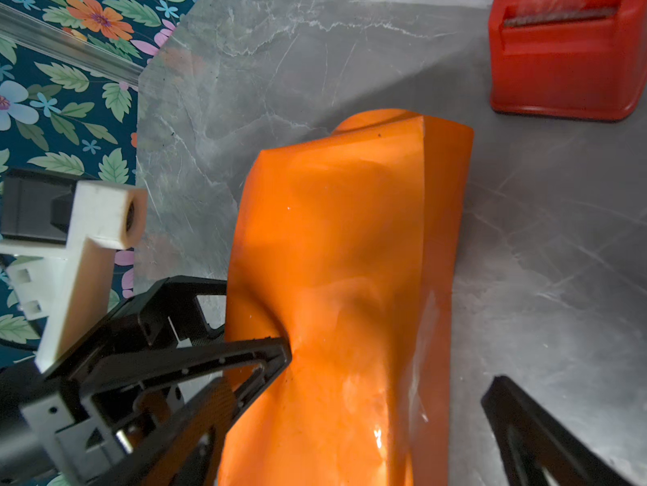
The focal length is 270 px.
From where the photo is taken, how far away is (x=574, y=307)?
0.12m

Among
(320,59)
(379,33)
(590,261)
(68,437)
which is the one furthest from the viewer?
(320,59)

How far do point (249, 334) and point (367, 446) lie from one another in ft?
0.30

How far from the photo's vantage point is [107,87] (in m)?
0.65

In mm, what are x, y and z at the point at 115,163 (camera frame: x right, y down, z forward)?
(-448, -164, 657)

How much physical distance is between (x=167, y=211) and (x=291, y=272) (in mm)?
405

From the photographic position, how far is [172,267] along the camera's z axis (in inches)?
18.29

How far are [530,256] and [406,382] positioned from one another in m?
0.09

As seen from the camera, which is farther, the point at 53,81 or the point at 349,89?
the point at 53,81

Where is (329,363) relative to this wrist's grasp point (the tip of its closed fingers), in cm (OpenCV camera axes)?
(-0.8, 1.1, 4.9)

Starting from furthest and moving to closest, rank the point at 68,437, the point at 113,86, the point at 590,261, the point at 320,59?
the point at 113,86 → the point at 320,59 → the point at 68,437 → the point at 590,261

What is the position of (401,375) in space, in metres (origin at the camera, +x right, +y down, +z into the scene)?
(0.036, 0.056, 0.121)

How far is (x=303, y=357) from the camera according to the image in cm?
15.6

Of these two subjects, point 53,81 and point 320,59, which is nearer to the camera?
point 320,59

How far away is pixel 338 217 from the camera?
0.14 m

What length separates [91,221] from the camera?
0.510ft

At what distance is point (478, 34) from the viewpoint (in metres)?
0.15

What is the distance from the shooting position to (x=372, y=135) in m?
0.13

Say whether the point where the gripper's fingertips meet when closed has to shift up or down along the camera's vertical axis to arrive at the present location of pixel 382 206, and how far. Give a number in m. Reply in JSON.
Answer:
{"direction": "up", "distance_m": 0.064}

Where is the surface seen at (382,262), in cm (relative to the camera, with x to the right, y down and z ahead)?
(2.9, 0.8, 12.8)

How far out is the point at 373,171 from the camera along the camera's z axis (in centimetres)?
12.9

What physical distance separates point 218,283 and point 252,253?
0.213 ft

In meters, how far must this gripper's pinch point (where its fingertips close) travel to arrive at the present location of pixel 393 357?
0.03

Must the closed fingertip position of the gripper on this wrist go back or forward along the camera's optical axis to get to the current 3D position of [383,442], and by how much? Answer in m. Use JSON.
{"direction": "forward", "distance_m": 0.026}

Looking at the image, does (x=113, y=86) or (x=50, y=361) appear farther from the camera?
(x=113, y=86)

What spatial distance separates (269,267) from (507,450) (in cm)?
13.7

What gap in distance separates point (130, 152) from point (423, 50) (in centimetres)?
71.1
